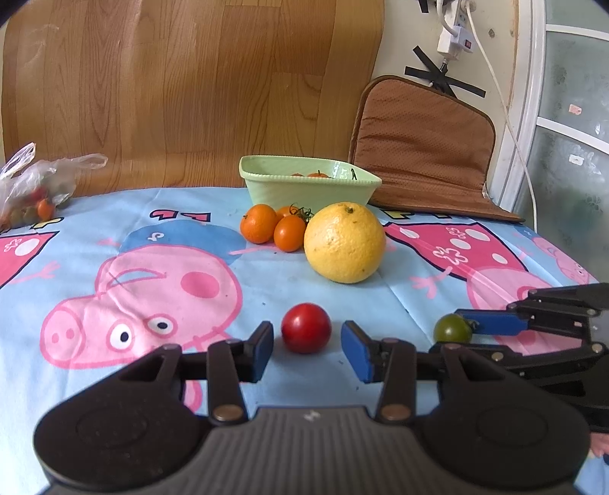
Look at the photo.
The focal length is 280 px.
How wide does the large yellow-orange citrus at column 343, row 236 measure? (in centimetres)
6.2 cm
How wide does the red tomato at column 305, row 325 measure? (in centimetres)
2.8 cm
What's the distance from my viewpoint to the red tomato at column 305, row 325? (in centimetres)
15.0 cm
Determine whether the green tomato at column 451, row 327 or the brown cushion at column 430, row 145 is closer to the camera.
the green tomato
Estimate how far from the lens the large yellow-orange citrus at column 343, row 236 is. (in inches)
8.0 in
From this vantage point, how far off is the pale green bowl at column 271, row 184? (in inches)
11.3 in
